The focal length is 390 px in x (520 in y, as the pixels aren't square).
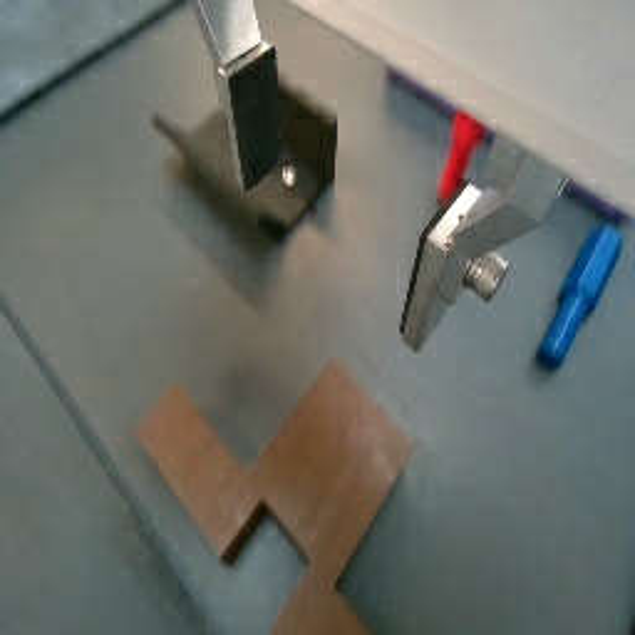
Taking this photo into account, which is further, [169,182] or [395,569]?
[169,182]

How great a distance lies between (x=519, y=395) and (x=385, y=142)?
195mm

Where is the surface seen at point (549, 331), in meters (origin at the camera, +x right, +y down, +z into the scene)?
(0.160, 0.007, 0.258)

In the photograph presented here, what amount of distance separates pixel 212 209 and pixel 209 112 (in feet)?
0.305

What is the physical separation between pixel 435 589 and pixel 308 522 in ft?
0.256

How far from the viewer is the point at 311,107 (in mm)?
293

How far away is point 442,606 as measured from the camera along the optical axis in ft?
0.675

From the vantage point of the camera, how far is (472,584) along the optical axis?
0.210 meters

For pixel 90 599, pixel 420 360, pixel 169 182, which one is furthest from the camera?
pixel 169 182

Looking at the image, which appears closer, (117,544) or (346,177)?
(117,544)

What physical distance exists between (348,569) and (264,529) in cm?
5.0

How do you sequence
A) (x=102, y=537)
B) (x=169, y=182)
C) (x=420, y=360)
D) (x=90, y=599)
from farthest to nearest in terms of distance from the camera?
(x=169, y=182) > (x=420, y=360) > (x=102, y=537) > (x=90, y=599)

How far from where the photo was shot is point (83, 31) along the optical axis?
383 millimetres

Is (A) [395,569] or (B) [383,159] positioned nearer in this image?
(A) [395,569]

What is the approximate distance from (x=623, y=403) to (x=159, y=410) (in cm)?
29.2

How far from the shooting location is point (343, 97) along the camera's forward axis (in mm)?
371

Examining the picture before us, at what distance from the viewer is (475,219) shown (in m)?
0.103

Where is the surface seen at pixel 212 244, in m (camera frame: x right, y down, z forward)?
(-0.077, -0.042, 0.301)

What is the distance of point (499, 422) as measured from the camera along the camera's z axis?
0.806ft

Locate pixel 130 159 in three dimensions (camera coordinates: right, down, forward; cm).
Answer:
(-15.9, -10.4, 33.8)

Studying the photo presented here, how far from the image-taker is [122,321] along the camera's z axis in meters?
0.275

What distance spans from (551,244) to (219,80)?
27.4 cm

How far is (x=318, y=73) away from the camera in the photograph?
15.20 inches
